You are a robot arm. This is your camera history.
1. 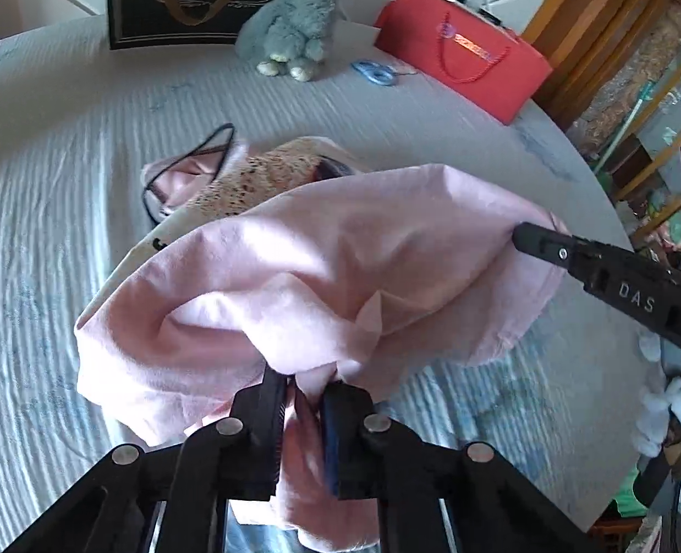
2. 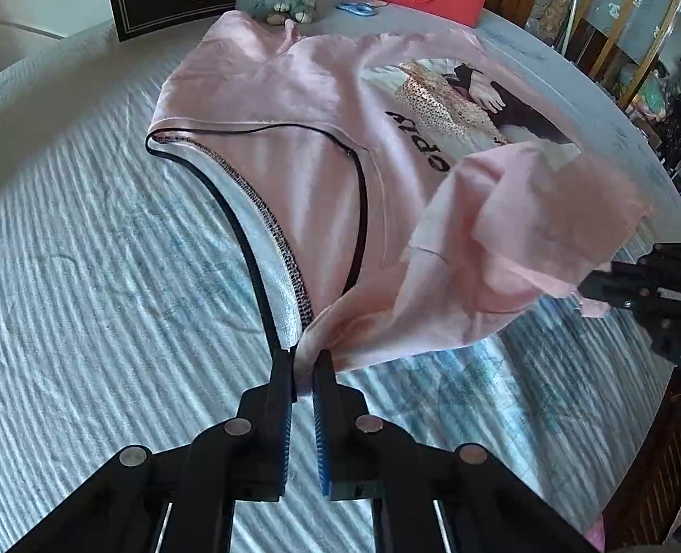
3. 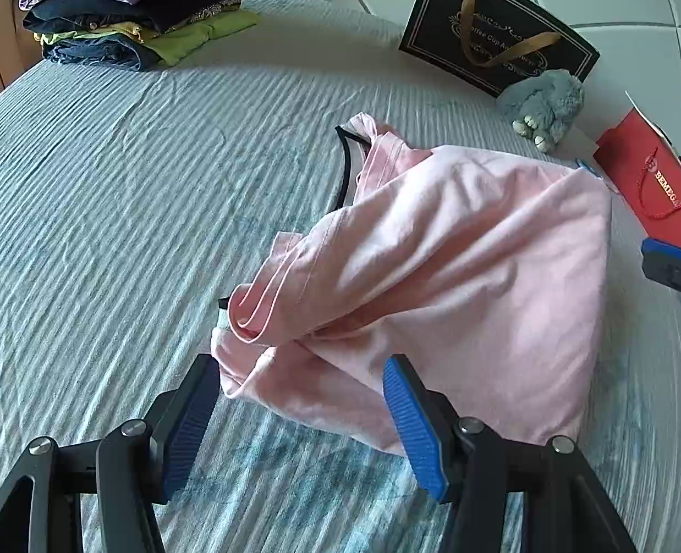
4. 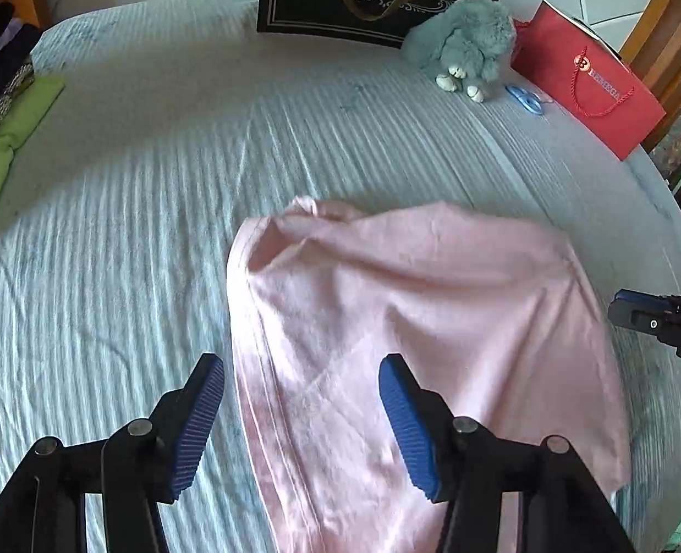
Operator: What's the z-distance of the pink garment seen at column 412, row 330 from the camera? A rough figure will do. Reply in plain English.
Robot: 185 mm or so.
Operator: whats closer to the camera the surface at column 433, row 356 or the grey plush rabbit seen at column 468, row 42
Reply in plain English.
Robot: The surface at column 433, row 356 is nearer.
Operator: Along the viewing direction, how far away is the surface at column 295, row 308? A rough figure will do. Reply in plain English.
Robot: The depth is 174 mm.
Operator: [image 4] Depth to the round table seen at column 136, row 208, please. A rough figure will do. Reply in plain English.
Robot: The camera is 198 mm from the round table seen at column 136, row 208.
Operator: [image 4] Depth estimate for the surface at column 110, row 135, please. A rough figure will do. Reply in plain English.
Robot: Around 216 mm.
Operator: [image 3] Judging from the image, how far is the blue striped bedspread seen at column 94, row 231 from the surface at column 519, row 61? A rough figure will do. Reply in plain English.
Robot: ~568 mm
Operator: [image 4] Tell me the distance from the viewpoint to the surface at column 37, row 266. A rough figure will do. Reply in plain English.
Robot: It's 164 mm away.
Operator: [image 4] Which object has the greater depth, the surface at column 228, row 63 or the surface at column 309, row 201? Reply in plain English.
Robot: The surface at column 228, row 63 is the farther one.
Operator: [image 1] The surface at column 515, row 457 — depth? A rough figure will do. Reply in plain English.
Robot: Roughly 254 mm from the viewpoint.
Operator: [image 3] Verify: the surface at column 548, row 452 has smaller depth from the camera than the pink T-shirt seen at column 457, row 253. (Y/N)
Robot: Y
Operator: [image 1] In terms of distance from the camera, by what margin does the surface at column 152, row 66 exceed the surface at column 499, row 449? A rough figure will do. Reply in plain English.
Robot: Looks like 48 mm.
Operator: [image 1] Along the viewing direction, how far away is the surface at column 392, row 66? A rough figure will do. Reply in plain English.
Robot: I'd say 458 mm.
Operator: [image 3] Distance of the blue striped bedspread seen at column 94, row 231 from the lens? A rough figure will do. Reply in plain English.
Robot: Estimated at 191 mm.
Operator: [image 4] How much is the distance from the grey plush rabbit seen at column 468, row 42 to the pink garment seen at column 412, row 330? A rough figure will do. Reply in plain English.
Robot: Close to 327 mm.
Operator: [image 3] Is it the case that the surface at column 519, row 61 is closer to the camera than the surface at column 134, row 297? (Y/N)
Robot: N
